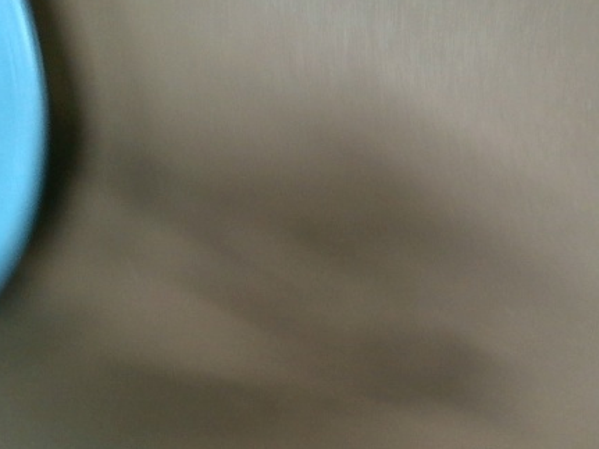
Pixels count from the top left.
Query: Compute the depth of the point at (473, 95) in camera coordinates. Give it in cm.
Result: It's 17.8 centimeters away.
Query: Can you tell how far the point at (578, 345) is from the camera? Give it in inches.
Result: Maybe 7.7 inches.
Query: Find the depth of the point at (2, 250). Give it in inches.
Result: Looks like 7.5 inches.
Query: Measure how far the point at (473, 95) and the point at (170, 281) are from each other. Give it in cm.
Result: Roughly 12.7 centimeters.
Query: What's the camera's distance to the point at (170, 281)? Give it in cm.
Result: I'd say 20.6 centimeters.
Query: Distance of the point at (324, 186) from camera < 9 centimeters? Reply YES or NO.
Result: NO
